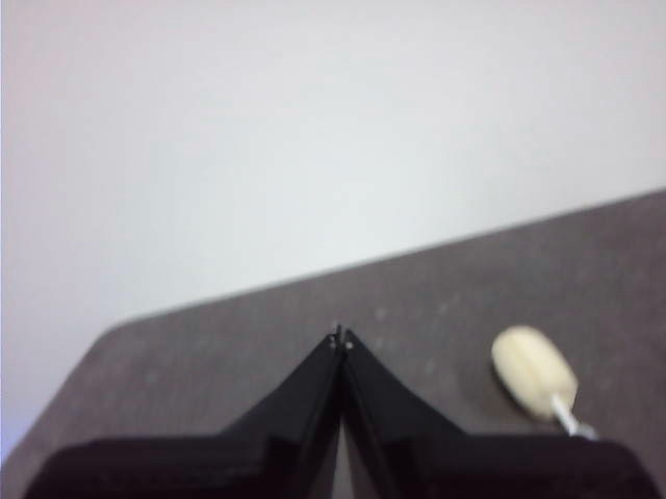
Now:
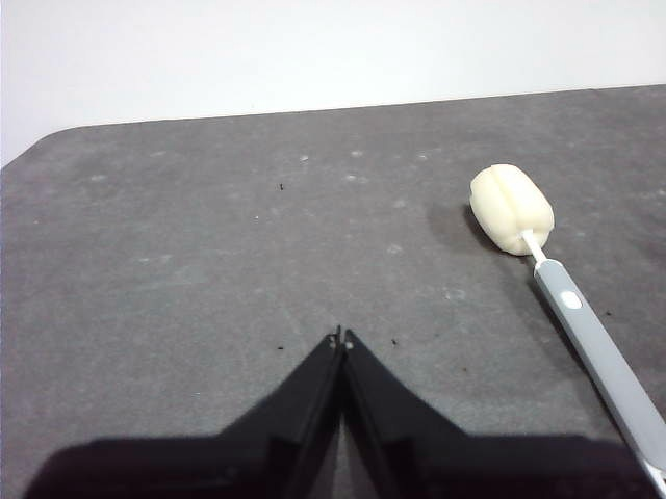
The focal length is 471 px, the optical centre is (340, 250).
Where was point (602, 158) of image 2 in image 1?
[612, 289]
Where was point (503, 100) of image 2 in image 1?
[507, 234]
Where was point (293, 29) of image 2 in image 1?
[309, 209]
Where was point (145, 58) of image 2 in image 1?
[184, 254]
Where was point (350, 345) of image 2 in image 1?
on the gripper
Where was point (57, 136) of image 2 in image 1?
[111, 335]
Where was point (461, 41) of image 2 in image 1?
[457, 191]
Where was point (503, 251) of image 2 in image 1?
[534, 419]
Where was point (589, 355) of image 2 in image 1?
out of view
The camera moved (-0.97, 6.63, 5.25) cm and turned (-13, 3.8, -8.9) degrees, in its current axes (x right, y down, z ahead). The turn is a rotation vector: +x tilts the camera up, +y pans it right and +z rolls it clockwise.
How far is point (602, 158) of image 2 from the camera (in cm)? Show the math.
Same point in image 1: (612, 289)
Lens distortion: small
Without the rotation = (612, 289) rotated by (13, -3.8, 8.9) degrees = (570, 220)
Shift in y = 220 - 158 = 62 px
Pixels from centre = 220 - 250 = -30 px
Depth = (focal length * move down - pixels from centre * move ahead) / shift = (471 * 6.63 - (-30) * 5.25) / 62 = (3122.73 - (-157.5)) / 62 = 3280.23 / 62 = 52.9 cm
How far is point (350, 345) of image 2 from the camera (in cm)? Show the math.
Same point in image 1: it moves with the camera, so can't triangulate
Depth by eye ≈ 11.9 cm
